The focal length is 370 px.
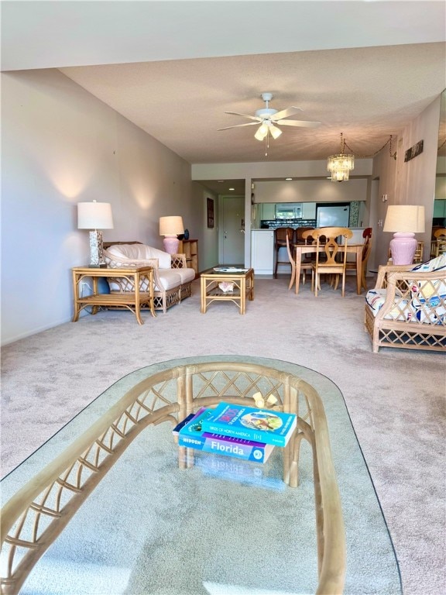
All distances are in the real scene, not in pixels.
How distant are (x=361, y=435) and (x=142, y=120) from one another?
5.03 metres

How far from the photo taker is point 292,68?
11.7ft

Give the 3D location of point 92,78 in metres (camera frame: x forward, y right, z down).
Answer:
(3.83, -1.34, -2.25)

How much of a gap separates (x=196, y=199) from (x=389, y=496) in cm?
852

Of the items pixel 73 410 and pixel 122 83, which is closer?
pixel 73 410

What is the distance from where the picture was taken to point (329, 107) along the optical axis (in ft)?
15.4

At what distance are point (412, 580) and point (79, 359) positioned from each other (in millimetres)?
2330

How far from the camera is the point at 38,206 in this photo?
3.49 metres

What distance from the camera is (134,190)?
5.53m

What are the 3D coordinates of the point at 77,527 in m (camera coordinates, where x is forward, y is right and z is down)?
(1.01, -0.39, 0.62)

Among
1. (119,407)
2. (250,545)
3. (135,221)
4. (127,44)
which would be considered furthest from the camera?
(135,221)

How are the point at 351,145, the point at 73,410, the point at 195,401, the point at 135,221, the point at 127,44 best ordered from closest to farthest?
the point at 195,401
the point at 73,410
the point at 127,44
the point at 135,221
the point at 351,145

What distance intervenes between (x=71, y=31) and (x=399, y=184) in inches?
206

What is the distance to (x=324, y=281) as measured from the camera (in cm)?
730

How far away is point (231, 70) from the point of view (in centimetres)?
359

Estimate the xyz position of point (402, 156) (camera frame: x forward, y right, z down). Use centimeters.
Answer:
(580, 280, -221)

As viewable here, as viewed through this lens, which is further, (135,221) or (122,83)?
(135,221)

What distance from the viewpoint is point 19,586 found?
28.2 inches

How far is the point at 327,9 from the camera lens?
2098mm

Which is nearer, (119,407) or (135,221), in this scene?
(119,407)

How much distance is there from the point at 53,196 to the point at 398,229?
356 cm

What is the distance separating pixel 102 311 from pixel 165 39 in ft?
9.71

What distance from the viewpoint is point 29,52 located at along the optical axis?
2.61 metres
